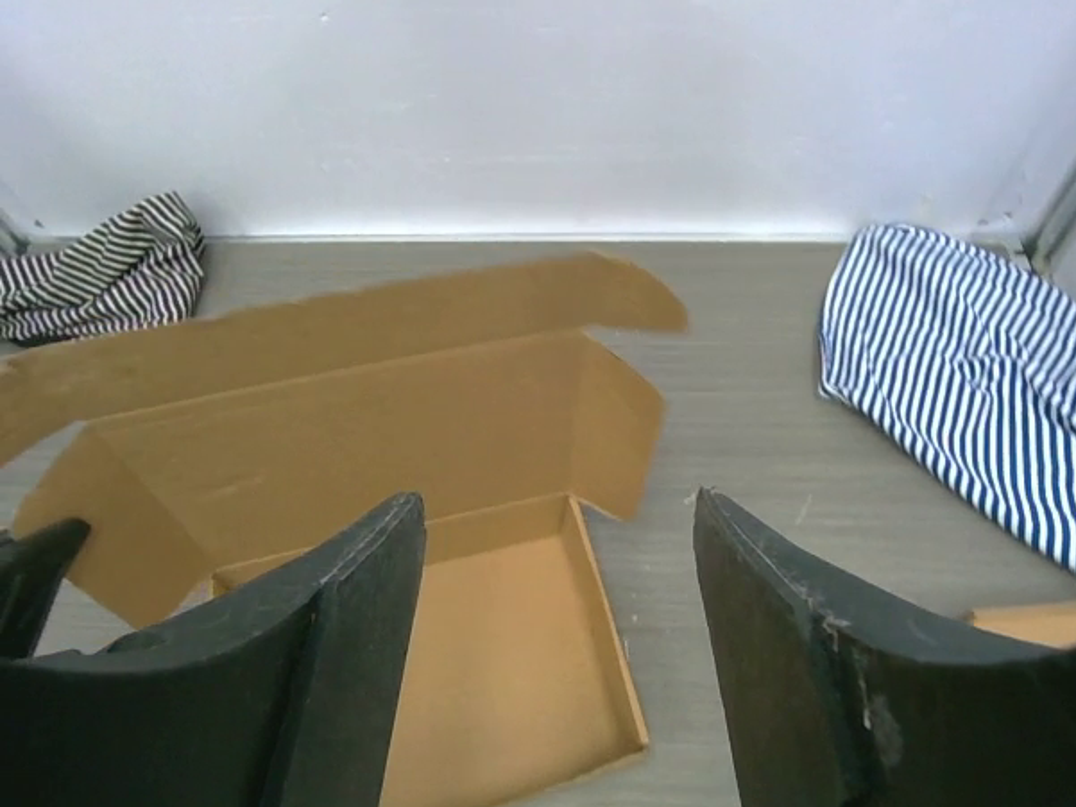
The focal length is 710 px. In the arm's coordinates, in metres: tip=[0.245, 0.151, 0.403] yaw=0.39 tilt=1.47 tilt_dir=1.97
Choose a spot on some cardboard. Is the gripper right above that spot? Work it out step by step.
Cardboard: pixel (240, 433)
Where the gripper would land: (591, 767)
Offset right in the image ≈ -0.174 m
Offset up in the image ≈ 0.129 m
Image right, in the arm's axes = (cos(yaw), sin(yaw)) = (cos(0.39), sin(0.39)) = (0.925, 0.380)
Image up, in the arm's axes = (-sin(yaw), cos(yaw)) = (-0.380, 0.925)
Move = offset right × image right + offset up × image up = -0.174 × (0.925, 0.380) + 0.129 × (-0.380, 0.925) = (-0.210, 0.053) m
Target = tip + move = (0.245, 0.151) + (-0.210, 0.053) = (0.035, 0.204) m
Length of the move = √((-0.210)² + 0.053²) = 0.217 m
Lined up (within 0.02 m)? 0.217 ≥ 0.02, so no
